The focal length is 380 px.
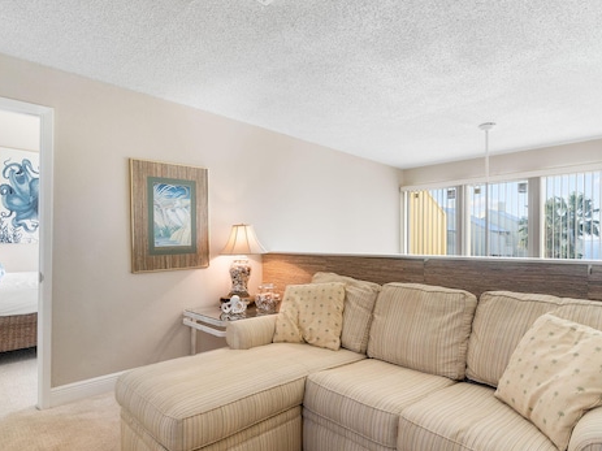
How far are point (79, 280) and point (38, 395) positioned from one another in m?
0.82

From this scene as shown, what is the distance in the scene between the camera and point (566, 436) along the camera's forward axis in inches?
51.6

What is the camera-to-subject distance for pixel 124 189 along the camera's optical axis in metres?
2.97

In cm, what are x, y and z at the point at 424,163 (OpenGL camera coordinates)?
(183, 92, -568)

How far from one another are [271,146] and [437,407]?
3090 mm

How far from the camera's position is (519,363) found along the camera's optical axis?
5.42 ft

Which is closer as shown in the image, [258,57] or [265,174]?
[258,57]

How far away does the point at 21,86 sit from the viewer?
2.51 meters

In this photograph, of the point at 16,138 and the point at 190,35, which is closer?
the point at 190,35

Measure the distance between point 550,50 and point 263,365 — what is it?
2.52 metres

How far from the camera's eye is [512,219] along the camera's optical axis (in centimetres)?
502

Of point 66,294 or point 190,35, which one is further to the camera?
point 66,294

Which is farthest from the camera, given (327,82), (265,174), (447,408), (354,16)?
(265,174)

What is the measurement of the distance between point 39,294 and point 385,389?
7.71 ft

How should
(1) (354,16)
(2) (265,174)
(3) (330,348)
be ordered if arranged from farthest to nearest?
(2) (265,174)
(3) (330,348)
(1) (354,16)

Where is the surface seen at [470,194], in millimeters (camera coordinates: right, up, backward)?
(2398, 437, -5430)

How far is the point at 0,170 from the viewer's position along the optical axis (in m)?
4.77

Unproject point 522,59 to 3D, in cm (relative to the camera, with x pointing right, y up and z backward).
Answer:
(140, 105, -245)

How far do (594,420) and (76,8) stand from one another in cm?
284

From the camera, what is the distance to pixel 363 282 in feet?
8.78

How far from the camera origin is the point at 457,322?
207 cm

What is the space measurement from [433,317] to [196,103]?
2.55m

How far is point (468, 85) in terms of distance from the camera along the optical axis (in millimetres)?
2878
